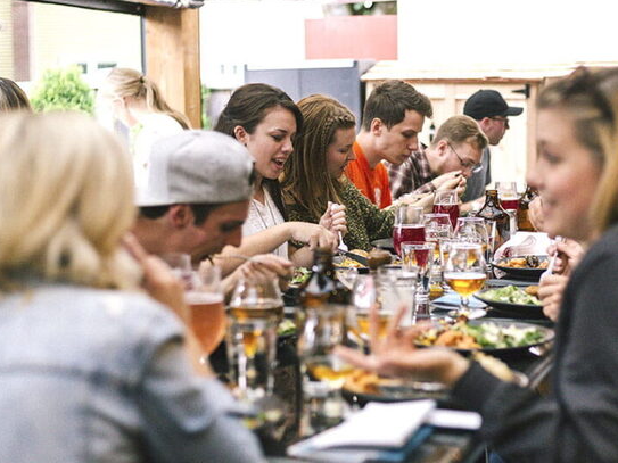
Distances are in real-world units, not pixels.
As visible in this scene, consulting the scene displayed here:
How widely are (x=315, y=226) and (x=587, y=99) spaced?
1959mm

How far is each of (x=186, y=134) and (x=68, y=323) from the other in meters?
1.06

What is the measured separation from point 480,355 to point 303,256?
181 cm

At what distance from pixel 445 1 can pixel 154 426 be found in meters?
10.4

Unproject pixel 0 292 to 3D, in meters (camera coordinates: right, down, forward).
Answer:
(-0.40, 0.08, 1.30)

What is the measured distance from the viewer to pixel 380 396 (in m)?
1.82

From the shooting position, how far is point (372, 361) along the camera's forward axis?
1.62 meters

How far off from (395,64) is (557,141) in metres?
8.48

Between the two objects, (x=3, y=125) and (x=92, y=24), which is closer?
(x=3, y=125)

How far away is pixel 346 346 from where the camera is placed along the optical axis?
1857 mm

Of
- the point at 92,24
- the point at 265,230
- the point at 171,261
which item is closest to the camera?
the point at 171,261

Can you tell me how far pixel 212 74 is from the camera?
1049 centimetres

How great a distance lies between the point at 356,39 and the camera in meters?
12.9

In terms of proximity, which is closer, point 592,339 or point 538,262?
point 592,339

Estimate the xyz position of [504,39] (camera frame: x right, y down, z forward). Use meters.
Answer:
(2.14, -2.10, 10.75)

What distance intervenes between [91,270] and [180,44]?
554cm

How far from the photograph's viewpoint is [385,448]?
1545 millimetres

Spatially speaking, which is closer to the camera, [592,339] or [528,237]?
[592,339]

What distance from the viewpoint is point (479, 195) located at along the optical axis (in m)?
7.61

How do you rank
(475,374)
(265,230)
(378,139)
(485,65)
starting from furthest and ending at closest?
(485,65) → (378,139) → (265,230) → (475,374)

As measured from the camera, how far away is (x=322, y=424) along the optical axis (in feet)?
5.65

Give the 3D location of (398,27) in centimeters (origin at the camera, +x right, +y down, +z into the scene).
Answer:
(106, -239, 1163)

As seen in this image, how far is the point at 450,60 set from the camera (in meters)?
10.4
